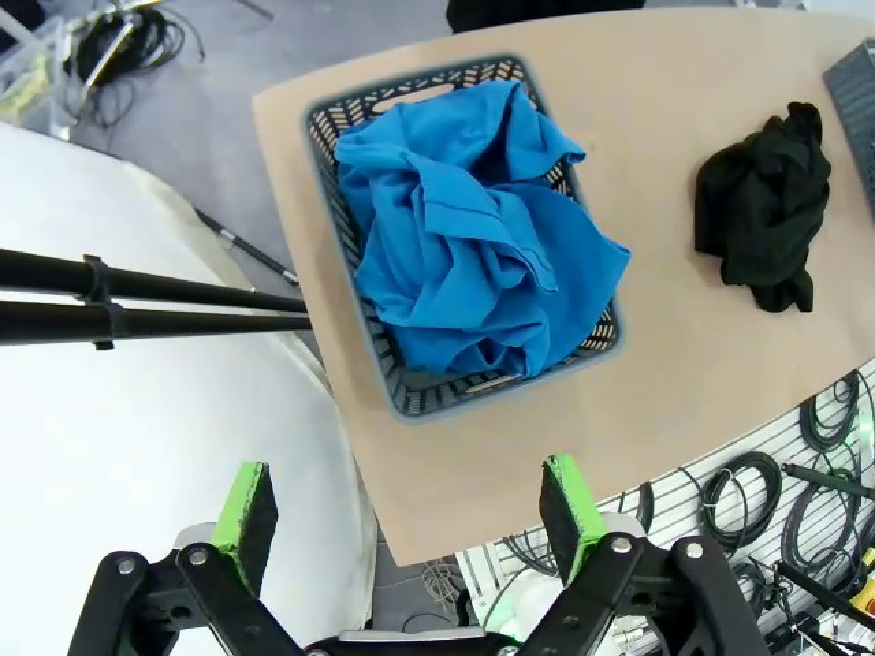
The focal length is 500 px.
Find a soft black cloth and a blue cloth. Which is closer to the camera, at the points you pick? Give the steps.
Soft black cloth: at (760, 190), depth ~ 47.7 cm
Blue cloth: at (487, 269), depth ~ 38.4 cm
Comparison: 38.4 < 47.7
Answer: blue cloth
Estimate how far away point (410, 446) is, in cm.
54.6
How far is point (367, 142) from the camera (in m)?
0.382
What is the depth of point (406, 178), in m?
0.372
